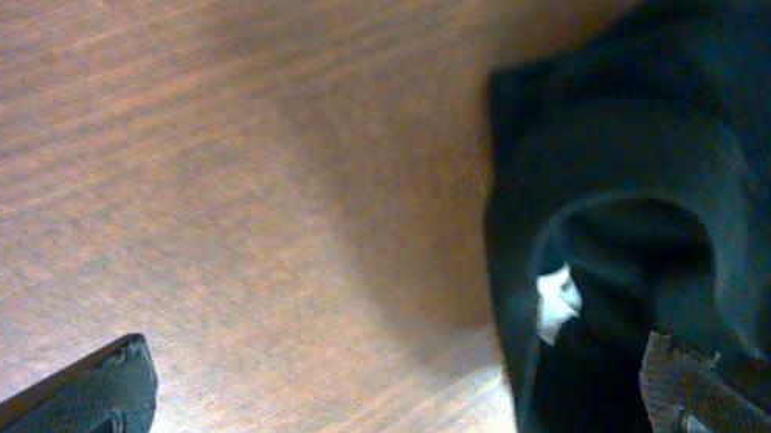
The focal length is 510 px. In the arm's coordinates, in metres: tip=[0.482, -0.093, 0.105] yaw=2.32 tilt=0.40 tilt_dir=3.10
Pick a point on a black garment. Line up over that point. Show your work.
Black garment: at (695, 138)
Going straight down, the gripper lands at: (319, 216)
Error right in the image: about 0.107 m
Error up in the image: about 0.037 m
Image right, in the arm's axes = (cos(yaw), sin(yaw)) = (cos(2.32), sin(2.32)) = (-0.681, 0.732)
Image up, in the arm's axes = (-sin(yaw), cos(yaw)) = (-0.732, -0.681)
Move = error right * image right + error up * image up = 0.107 * (-0.681, 0.732) + 0.037 * (-0.732, -0.681) = (-0.100, 0.053) m
New position = tip + move = (0.482, -0.093) + (-0.100, 0.053) = (0.382, -0.040) m
Distance to move = sqrt((-0.100)^2 + 0.053^2) = 0.113 m
Lined up before moving (within 0.02 m)? 0.113 >= 0.02, so no
